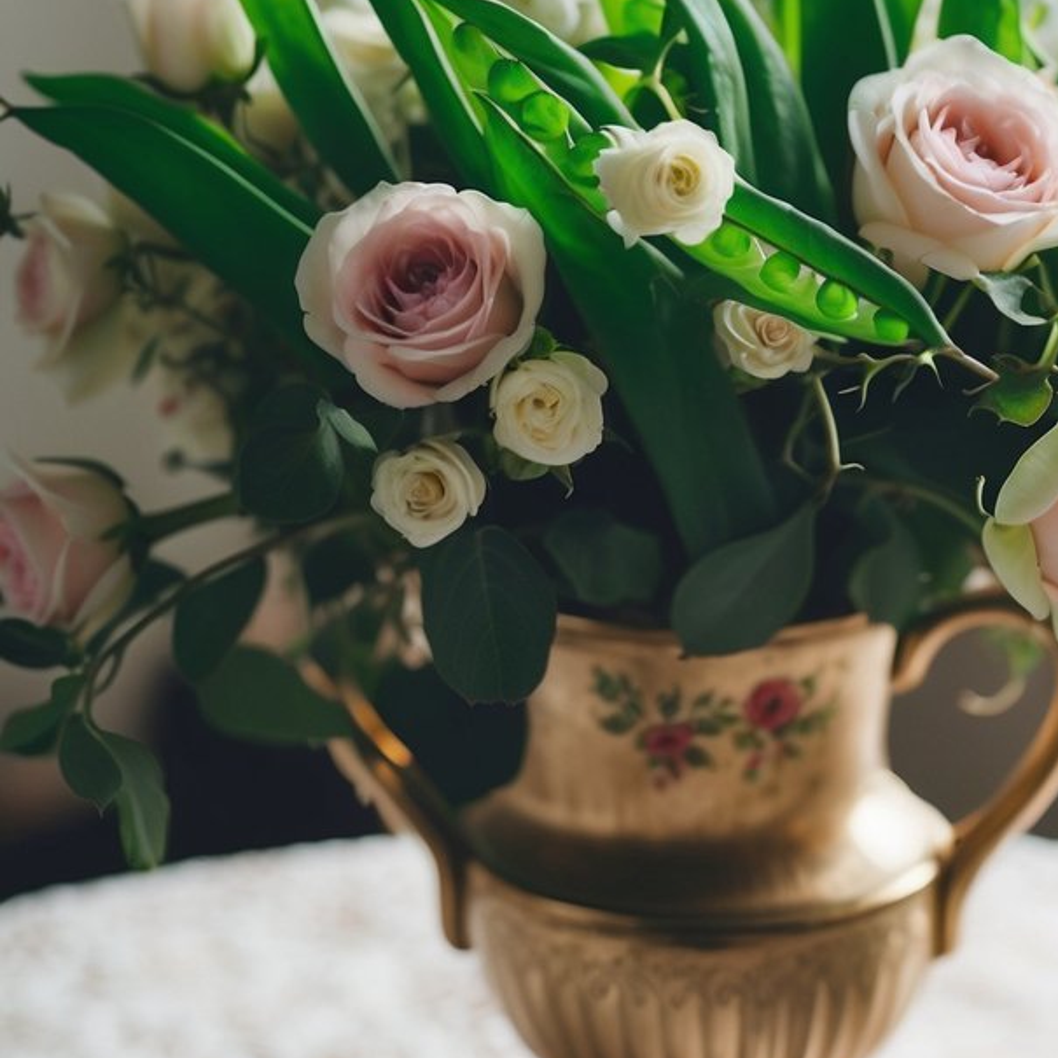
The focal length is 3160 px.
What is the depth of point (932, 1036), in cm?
99.8
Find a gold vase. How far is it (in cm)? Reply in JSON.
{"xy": [712, 925], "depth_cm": 80.3}
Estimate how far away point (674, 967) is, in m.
0.81
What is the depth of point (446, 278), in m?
0.70
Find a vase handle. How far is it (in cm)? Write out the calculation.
Pixel: (1032, 763)
Edges: (946, 950), (1015, 605)
Size in pixels = √((1015 - 946)² + (950 - 605)²) = 352 px
Physical size ≈ 9.5 cm
Distance from the camera = focal length · physical size / size in pixels = 3160 · 9.5 / 352 = 85.3 cm
